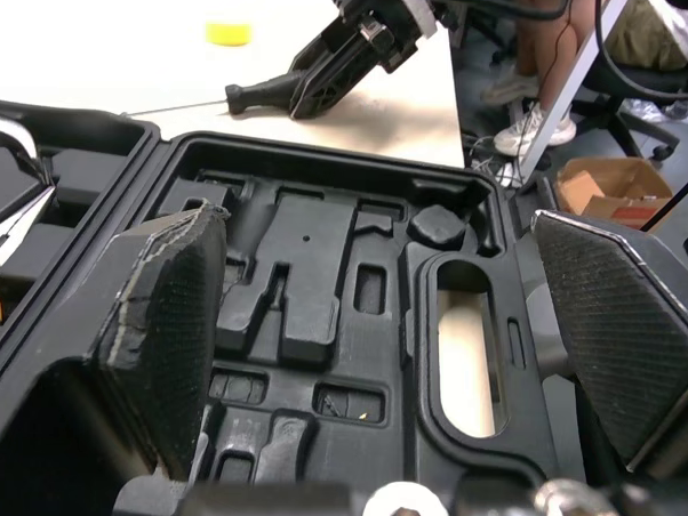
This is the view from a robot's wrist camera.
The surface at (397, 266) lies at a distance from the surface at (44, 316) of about 6.5 in.
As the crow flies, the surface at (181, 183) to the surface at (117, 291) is 7.8 in.
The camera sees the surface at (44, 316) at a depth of 7.1 in.
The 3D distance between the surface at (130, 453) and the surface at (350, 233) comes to 7.6 in.
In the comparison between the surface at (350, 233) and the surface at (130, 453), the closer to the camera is the surface at (130, 453).
